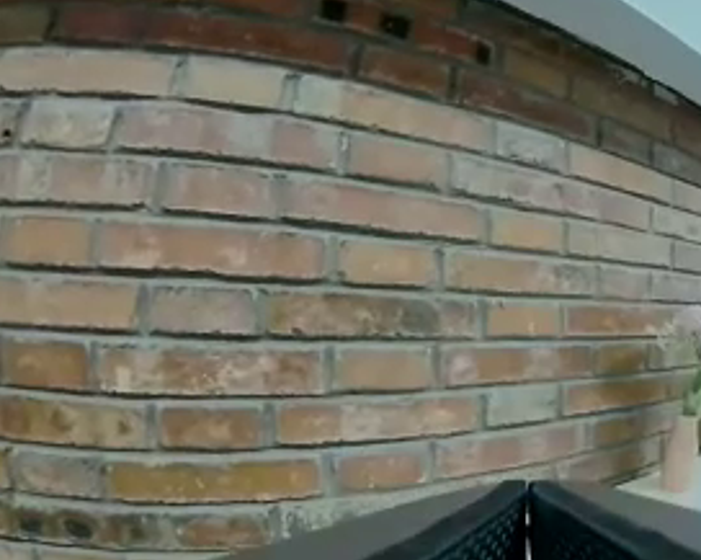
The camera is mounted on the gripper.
Distance from camera: which is greater, the point at 261,530 or the point at 627,287? Answer in a sentence. The point at 627,287 is further away.
I want to know how far the point at 511,11 is from the camera. Tell me briefly. 45.3 cm from the camera.
Tell me how far into the scene the point at 470,184 sits, measured from the camera. Tell me briefly. Close to 44.5 cm.
In this picture, how far from the camera is the point at 248,21? Tell me briefly. Estimated at 41.8 cm.
Check whether the distance from the camera to the point at 251,89 exceeds 30 cm. yes
From this vantage point, how far off is the point at 235,264? Tell me briefly. Around 41.4 cm.
